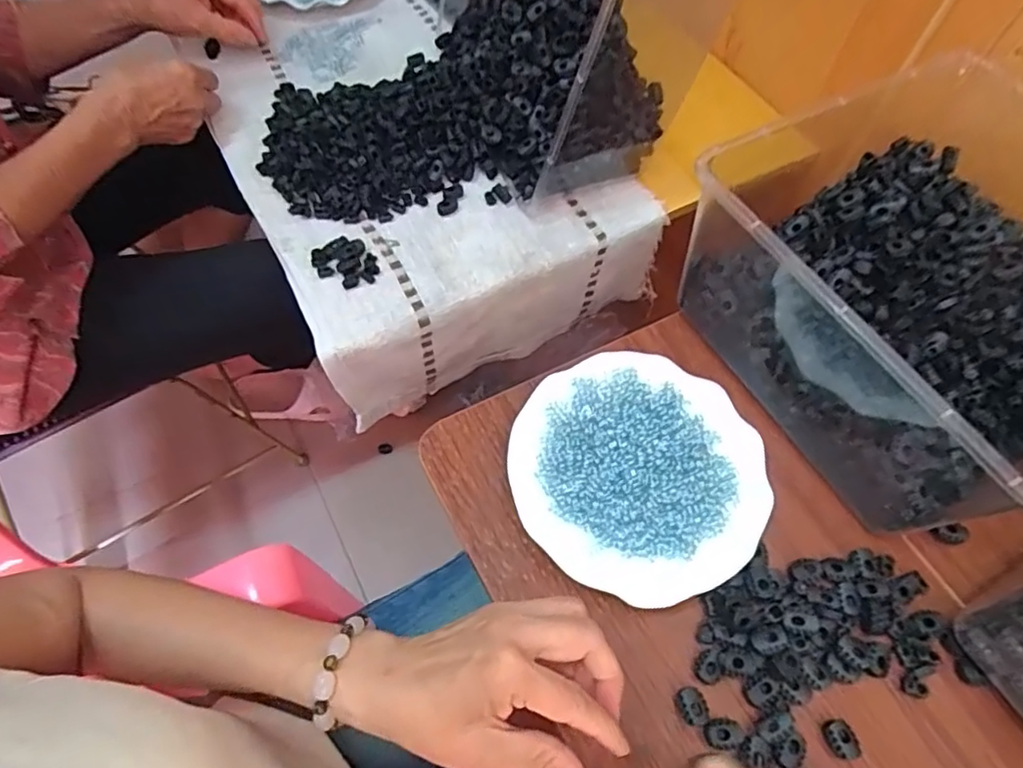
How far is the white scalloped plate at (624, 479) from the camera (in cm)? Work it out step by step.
Opposite edges: (507, 479), (769, 479)
Real span ≈ 19.5 cm
Apparent span = 769 - 507 = 262 px
Focal length ≈ 600 px
Depth = focal length · real span / apparent span = 600 · 19.5 / 262 = 44.7 cm
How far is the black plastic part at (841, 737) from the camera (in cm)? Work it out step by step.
Opposite edges: (829, 718), (852, 760)
Real span ≈ 3.0 cm
Apparent span = √((852 - 829)² + (760 - 718)²) = 48 px
Depth = focal length · real span / apparent span = 600 · 3.0 / 48 = 37.5 cm
